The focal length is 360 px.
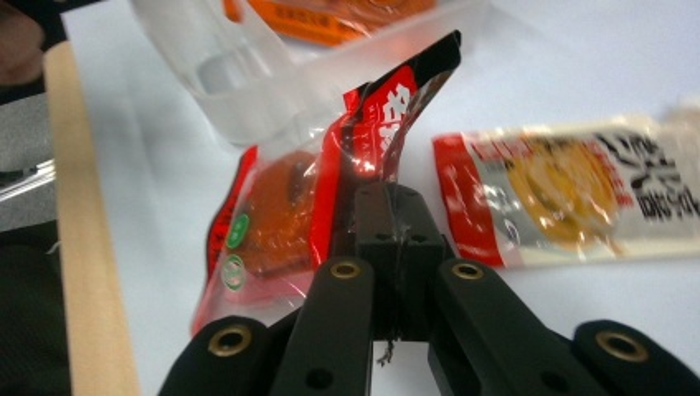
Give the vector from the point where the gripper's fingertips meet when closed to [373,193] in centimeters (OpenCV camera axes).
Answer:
(-0.1, -0.8, 0.6)

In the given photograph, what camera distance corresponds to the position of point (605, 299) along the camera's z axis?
0.169 m

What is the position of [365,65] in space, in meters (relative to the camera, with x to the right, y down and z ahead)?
(0.011, -0.088, 0.238)

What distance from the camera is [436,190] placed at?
0.702 ft

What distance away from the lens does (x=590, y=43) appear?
0.280 metres

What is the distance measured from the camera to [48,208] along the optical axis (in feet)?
3.574

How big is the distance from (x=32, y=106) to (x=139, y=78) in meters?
1.483

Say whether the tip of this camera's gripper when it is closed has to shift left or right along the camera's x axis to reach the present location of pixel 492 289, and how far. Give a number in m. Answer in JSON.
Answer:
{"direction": "right", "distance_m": 0.018}

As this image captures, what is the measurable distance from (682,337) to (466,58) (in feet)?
0.720

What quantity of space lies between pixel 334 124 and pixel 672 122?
205mm

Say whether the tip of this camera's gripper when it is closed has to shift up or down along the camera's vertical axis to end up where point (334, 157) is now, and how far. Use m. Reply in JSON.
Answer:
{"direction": "up", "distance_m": 0.023}

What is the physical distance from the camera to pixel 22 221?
42.26 inches

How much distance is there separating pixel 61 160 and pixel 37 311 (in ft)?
0.396

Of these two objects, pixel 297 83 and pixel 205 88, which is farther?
pixel 205 88

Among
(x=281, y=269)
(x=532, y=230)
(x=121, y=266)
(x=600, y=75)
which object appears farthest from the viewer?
(x=600, y=75)

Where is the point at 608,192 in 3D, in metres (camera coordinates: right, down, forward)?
(0.133, -0.003, 0.182)

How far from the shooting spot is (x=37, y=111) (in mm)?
1340

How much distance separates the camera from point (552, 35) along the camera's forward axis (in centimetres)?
29.0

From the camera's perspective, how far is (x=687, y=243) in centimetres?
17.1

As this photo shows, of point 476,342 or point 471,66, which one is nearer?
point 476,342

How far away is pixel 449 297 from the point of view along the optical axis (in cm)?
6.7

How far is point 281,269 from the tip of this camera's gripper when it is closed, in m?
0.050

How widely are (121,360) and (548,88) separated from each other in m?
0.311

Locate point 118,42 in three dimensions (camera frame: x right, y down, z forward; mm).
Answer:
(-227, -153, 350)

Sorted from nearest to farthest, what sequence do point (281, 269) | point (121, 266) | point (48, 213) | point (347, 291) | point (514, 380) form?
point (514, 380)
point (347, 291)
point (281, 269)
point (121, 266)
point (48, 213)

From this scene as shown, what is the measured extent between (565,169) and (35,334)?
12.91 inches

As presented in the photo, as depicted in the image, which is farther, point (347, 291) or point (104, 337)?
point (104, 337)
